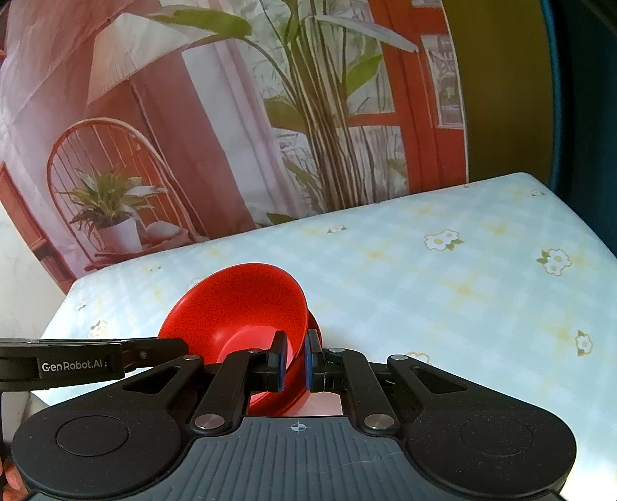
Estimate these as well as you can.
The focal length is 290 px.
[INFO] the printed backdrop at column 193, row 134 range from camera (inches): 16.5
